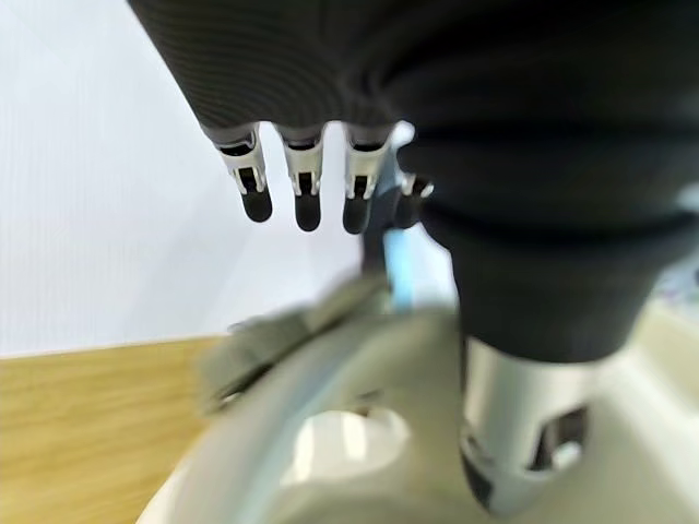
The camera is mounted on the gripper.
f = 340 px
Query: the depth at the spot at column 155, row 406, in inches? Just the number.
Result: 2.9
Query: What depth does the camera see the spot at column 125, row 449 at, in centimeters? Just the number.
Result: 6.8
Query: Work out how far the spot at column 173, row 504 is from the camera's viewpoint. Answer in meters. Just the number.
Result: 0.070
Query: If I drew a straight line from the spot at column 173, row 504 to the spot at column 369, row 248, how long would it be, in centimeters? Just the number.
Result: 13.4
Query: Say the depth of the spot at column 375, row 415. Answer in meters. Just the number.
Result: 0.096
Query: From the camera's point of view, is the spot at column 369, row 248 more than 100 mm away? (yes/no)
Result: Yes
